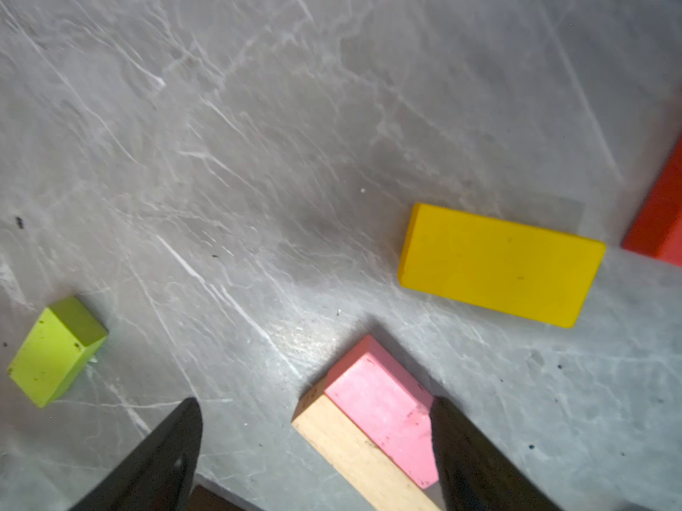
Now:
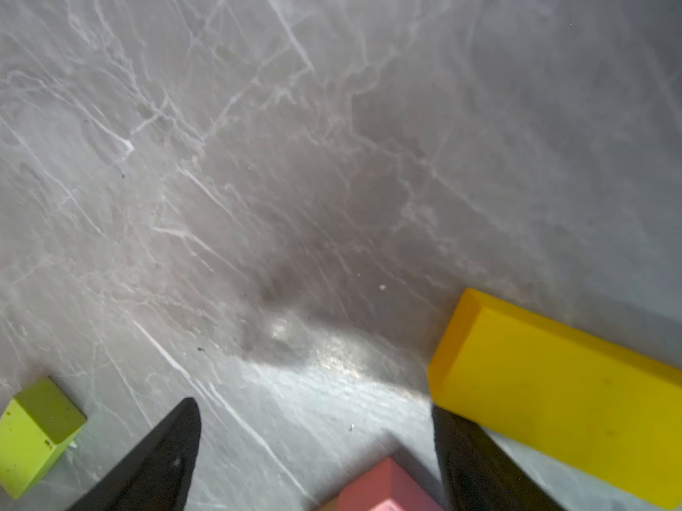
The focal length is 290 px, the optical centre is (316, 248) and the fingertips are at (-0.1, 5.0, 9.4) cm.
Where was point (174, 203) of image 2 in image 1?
[197, 129]
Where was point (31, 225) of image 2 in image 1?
[68, 154]
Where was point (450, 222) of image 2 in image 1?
[412, 135]
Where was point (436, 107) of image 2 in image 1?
[401, 47]
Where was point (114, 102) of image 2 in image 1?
[150, 46]
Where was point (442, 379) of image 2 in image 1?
[403, 263]
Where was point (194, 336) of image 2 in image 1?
[210, 244]
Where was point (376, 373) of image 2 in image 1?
[357, 263]
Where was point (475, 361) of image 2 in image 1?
[424, 245]
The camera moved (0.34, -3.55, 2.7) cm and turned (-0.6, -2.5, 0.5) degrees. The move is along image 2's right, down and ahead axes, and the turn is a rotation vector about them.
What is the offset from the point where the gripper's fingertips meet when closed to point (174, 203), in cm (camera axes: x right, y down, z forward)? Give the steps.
Same point in image 1: (197, 129)
Lens distortion: small, but non-square pixels can throw off triangulation
Estimated depth ~ 10.5 cm
Right of the camera = (x - centre x) * depth / focal length = (174 - 316) * 10.5 / 290 = -5.1 cm
Down from the camera = (y - centre y) * depth / focal length = (203 - 248) * 10.5 / 290 = -1.6 cm
Offset = (right, down, depth) - fingertips = (-5.1, -1.6, 10.5) - (-0.1, 5.0, 9.4) = (-5.0, -6.6, 1.1) cm
Would the fingertips close on that exact spot? no
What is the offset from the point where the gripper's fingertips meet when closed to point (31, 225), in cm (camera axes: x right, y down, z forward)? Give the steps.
Same point in image 1: (68, 154)
Lens distortion: small, but non-square pixels can throw off triangulation
Estimated depth ~ 12.5 cm
Right of the camera = (x - centre x) * depth / focal length = (31 - 316) * 12.5 / 290 = -12.3 cm
Down from the camera = (y - centre y) * depth / focal length = (225 - 248) * 12.5 / 290 = -1.0 cm
Offset = (right, down, depth) - fingertips = (-12.3, -1.0, 12.5) - (-0.1, 5.0, 9.4) = (-12.2, -6.0, 3.1) cm
Would the fingertips close on that exact spot? no
